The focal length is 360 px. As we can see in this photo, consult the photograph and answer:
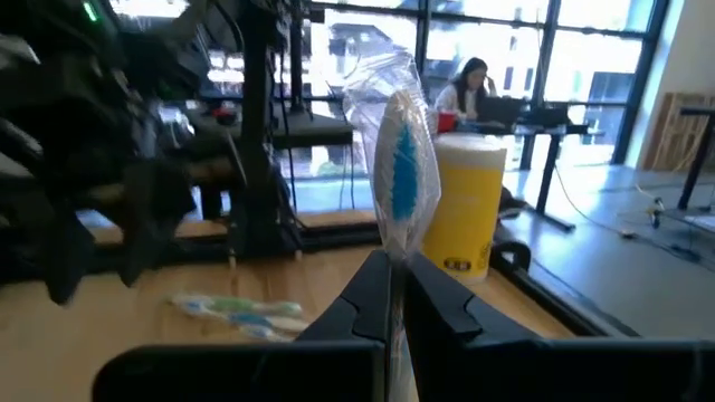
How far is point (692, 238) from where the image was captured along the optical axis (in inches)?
107.57

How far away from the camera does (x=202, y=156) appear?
27.1 cm

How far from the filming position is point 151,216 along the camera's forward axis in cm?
23.7

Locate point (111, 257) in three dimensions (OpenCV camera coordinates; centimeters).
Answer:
(-39.2, 8.8, 55.3)

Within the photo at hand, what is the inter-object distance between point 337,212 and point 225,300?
341 mm

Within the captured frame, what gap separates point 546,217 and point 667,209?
1.075m

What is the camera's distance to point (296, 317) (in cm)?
46.1

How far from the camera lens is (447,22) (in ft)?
11.186

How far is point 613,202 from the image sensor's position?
3439 mm

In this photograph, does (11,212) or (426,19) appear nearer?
(11,212)

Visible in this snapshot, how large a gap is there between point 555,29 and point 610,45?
726 mm

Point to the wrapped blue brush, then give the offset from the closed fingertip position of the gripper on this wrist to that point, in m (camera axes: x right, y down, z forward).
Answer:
(400,168), offset (-0.002, -0.027, -0.018)

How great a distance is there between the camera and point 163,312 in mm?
463

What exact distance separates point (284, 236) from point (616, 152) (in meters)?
4.889

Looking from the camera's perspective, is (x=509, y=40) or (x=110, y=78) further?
(x=509, y=40)

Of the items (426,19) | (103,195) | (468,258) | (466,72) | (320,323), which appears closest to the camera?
(320,323)

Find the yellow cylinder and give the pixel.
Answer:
(469, 201)

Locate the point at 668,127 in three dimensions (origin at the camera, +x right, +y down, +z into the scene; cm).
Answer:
(340.3, -81.3, 401.2)

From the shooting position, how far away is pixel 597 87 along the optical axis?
3994 millimetres
